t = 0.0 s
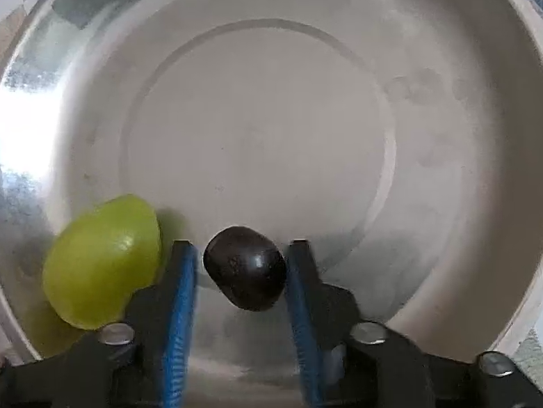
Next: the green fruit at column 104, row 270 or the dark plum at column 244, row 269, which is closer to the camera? The dark plum
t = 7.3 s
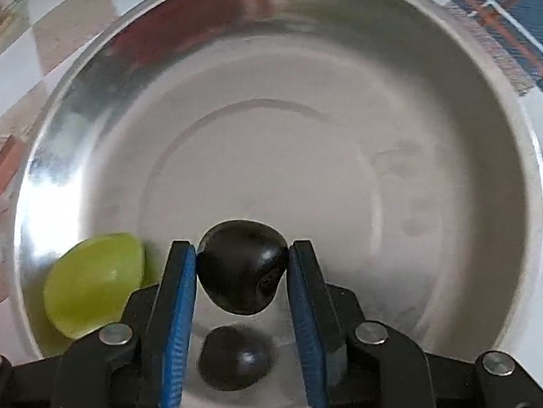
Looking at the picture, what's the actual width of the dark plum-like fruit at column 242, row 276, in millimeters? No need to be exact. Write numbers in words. Twenty-six millimetres
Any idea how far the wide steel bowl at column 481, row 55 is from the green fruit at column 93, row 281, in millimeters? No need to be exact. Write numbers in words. One hundred eighty millimetres
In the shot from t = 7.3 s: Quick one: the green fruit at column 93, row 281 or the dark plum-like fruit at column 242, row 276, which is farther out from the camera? The green fruit
